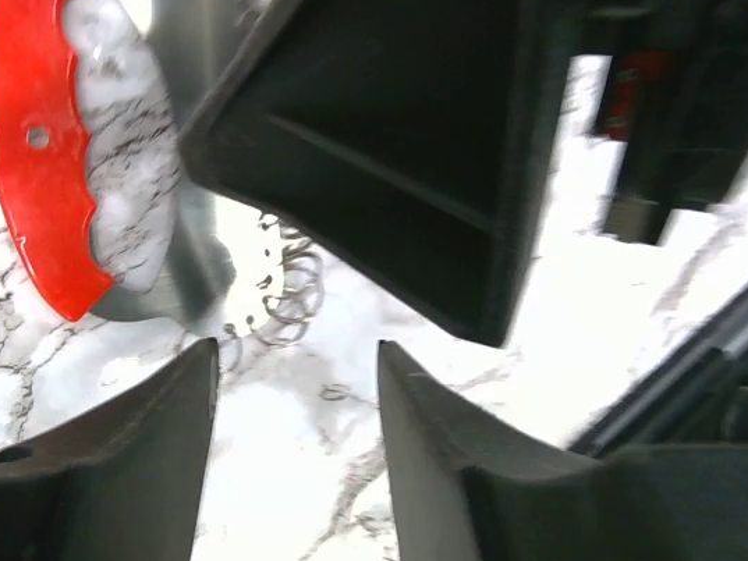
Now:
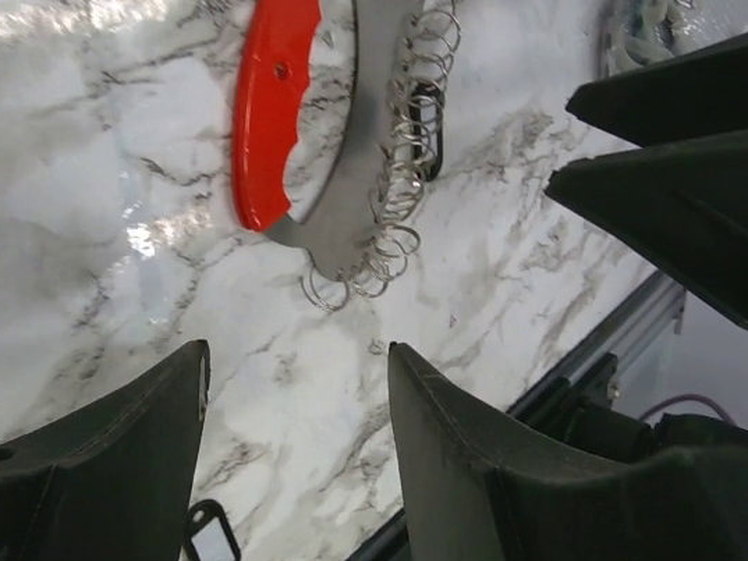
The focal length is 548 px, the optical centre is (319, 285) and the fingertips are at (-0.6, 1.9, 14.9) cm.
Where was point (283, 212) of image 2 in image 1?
[109, 286]
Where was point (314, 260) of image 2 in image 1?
[184, 325]
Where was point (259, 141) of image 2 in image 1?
[34, 221]
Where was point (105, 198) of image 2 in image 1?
out of view
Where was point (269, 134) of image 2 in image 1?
[46, 210]
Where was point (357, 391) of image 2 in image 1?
[320, 446]
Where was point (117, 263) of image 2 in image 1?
out of view
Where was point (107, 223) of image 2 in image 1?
out of view
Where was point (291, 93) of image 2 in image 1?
[61, 155]
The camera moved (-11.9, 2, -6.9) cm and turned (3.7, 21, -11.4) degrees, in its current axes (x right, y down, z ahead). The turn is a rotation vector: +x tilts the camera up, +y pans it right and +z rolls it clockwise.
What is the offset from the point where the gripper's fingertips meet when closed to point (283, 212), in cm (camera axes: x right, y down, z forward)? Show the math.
Match in image 1: (109, 286)
Lens distortion: small
Corrected for the turn = (109, 286) rotated by (-3.7, -21, 11.4) degrees = (-171, 251)
Shift in x = -171 - 283 = -454 px
Pixels from centre = -171 - 319 = -490 px
Depth = (focal length · move right - pixels from centre · move ahead) / shift = (548 · (-11.9) - (-490) · (-6.9)) / (-454) = (-6521.2 - 3381) / (-454) = -9902.2 / (-454) = 21.8 cm
Right of the camera = (x - centre x) · depth / focal length = (283 - 319) · 21.8 / 548 = -1.4 cm
Down from the camera = (y - centre y) · depth / focal length = (212 - 285) · 21.8 / 548 = -2.9 cm
From the fingertips = (right, down, depth) - fingertips = (-1.4, -2.9, 21.8) - (-0.6, 1.9, 14.9) = (-0.8, -4.8, 6.9) cm
Would closing now pinch that exact spot? no
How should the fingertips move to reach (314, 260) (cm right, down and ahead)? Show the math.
Match in image 1: (184, 325)
Lens distortion: small
Corrected for the turn = (184, 325) rotated by (-3.7, -21, 11.4) degrees = (-73, 316)
Shift in x = -73 - 314 = -387 px
Pixels from centre = -73 - 319 = -392 px
Depth = (focal length · move right - pixels from centre · move ahead) / shift = (548 · (-11.9) - (-392) · (-6.9)) / (-387) = (-6521.2 - 2704.8) / (-387) = -9226 / (-387) = 23.8 cm
Right of the camera = (x - centre x) · depth / focal length = (314 - 319) · 23.8 / 548 = -0.2 cm
Down from the camera = (y - centre y) · depth / focal length = (260 - 285) · 23.8 / 548 = -1.1 cm
From the fingertips = (right, down, depth) - fingertips = (-0.2, -1.1, 23.8) - (-0.6, 1.9, 14.9) = (0.4, -3.0, 8.9) cm
Would closing now pinch that exact spot? no
